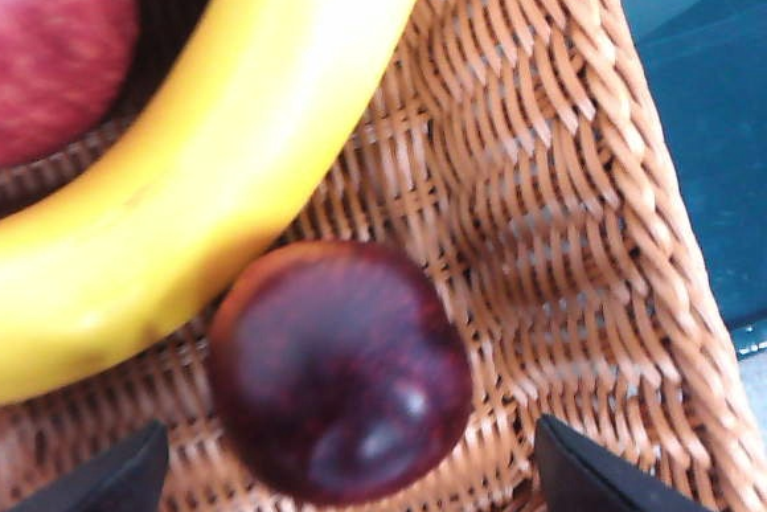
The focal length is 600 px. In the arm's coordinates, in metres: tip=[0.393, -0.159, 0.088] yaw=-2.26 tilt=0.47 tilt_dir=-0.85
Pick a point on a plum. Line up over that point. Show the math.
Plum: at (341, 368)
Going straight down, the gripper lands at: (358, 435)
Offset right in the image ≈ -0.004 m
Offset up in the image ≈ 0.013 m
Image right, in the arm's axes = (cos(yaw), sin(yaw)) = (cos(-2.26), sin(-2.26)) = (-0.636, -0.772)
Image up, in the arm's axes = (-sin(yaw), cos(yaw)) = (0.772, -0.636)
Move = offset right * image right + offset up * image up = -0.004 * (-0.636, -0.772) + 0.013 * (0.772, -0.636) = (0.013, -0.005) m
Goal = tip + move = (0.393, -0.159) + (0.013, -0.005) = (0.406, -0.164) m
Length of the move = sqrt(0.013^2 + (-0.005)^2) = 0.014 m
Lined up before the move (within 0.02 m)? 0.014 < 0.02, so yes
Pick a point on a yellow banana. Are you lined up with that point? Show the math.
Yellow banana: at (144, 224)
Going straight down, the gripper lands at: (358, 435)
Offset right in the image ≈ -0.046 m
Offset up in the image ≈ 0.045 m
Image right, in the arm's axes = (cos(yaw), sin(yaw)) = (cos(-2.26), sin(-2.26)) = (-0.636, -0.772)
Image up, in the arm's axes = (-sin(yaw), cos(yaw)) = (0.772, -0.636)
Move = offset right * image right + offset up * image up = -0.046 * (-0.636, -0.772) + 0.045 * (0.772, -0.636) = (0.064, 0.007) m
Goal = tip + move = (0.393, -0.159) + (0.064, 0.007) = (0.457, -0.152) m
Length of the move = sqrt(0.064^2 + 0.007^2) = 0.064 m
Lined up (within 0.02 m)? 0.064 >= 0.02, so no
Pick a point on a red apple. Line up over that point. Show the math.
Red apple: at (20, 58)
Going straight down, the gripper lands at: (358, 435)
Offset right in the image ≈ -0.065 m
Offset up in the image ≈ 0.072 m
Image right, in the arm's axes = (cos(yaw), sin(yaw)) = (cos(-2.26), sin(-2.26)) = (-0.636, -0.772)
Image up, in the arm's axes = (-sin(yaw), cos(yaw)) = (0.772, -0.636)
Move = offset right * image right + offset up * image up = -0.065 * (-0.636, -0.772) + 0.072 * (0.772, -0.636) = (0.097, 0.004) m
Goal = tip + move = (0.393, -0.159) + (0.097, 0.004) = (0.490, -0.155) m
Length of the move = sqrt(0.097^2 + 0.004^2) = 0.097 m
Lined up before the move (within 0.02 m)? 0.097 >= 0.02, so no
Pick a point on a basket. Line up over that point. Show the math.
Basket: at (557, 236)
Going straight down, the gripper lands at: (358, 435)
Offset right in the image ≈ 0.050 m
Offset up in the image ≈ 0.044 m
Image right, in the arm's axes = (cos(yaw), sin(yaw)) = (cos(-2.26), sin(-2.26)) = (-0.636, -0.772)
Image up, in the arm's axes = (-sin(yaw), cos(yaw)) = (0.772, -0.636)
Move = offset right * image right + offset up * image up = 0.050 * (-0.636, -0.772) + 0.044 * (0.772, -0.636) = (0.002, -0.067) m
Goal = tip + move = (0.393, -0.159) + (0.002, -0.067) = (0.395, -0.226) m
Length of the move = sqrt(0.002^2 + (-0.067)^2) = 0.067 m
Lined up before the move (within 0.02 m)? 0.067 >= 0.02, so no
